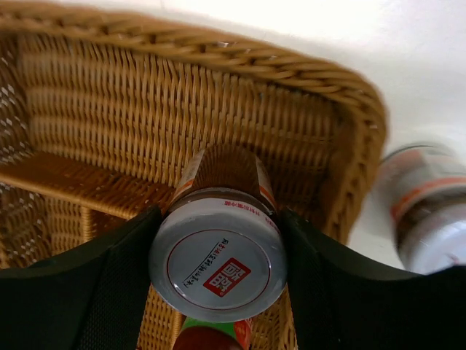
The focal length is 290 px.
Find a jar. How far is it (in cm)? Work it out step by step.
Location: (217, 258)
Opposite edges: (151, 248), (275, 223)
Size in pixels = √((275 - 151)² + (248 - 223)²) = 126 px
Actual size ≈ 5.1 cm
Distance = focal length · actual size / size in pixels = 290 · 5.1 / 126 = 11.7 cm
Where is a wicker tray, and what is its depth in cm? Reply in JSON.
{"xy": [113, 98], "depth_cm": 22.9}
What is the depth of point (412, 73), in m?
0.183
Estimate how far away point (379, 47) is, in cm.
18.1
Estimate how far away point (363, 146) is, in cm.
15.2
